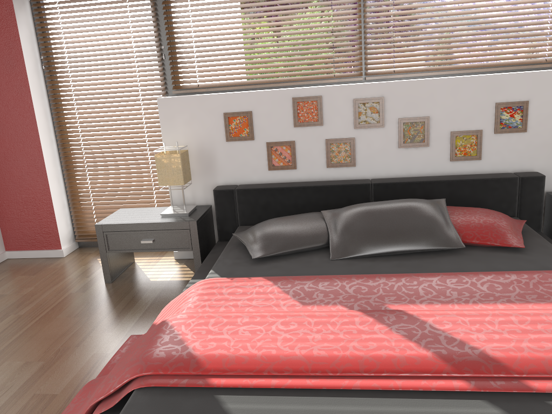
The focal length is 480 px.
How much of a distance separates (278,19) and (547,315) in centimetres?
256

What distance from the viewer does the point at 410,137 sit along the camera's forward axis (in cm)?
321

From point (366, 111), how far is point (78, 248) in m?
2.63

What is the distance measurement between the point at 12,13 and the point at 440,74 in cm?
306

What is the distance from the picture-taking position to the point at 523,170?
10.5 ft

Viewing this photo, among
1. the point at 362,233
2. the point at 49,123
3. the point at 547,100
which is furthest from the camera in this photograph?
the point at 49,123

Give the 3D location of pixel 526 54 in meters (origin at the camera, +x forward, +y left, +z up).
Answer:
(3.30, -1.73, 1.06)

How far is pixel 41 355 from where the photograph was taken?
2433 millimetres

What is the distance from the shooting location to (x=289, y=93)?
3235 millimetres

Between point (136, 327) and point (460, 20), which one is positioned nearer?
point (136, 327)

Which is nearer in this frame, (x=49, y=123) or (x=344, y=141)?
(x=344, y=141)

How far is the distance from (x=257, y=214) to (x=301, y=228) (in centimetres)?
60

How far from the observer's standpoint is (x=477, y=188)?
3.07 m

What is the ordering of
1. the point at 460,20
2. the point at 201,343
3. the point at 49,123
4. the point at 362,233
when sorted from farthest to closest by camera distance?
1. the point at 49,123
2. the point at 460,20
3. the point at 362,233
4. the point at 201,343

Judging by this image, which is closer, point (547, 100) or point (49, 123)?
point (547, 100)

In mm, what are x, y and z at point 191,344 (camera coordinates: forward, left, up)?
(1739, 309, -501)

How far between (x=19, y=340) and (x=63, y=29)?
2328mm

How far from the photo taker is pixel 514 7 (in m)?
3.19

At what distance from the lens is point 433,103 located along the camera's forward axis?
3142mm

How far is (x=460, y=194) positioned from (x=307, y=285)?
1443 mm

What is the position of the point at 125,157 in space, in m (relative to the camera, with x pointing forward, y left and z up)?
(3.85, 1.21, 0.40)

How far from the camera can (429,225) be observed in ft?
8.45

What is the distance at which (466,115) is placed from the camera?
3.14 m
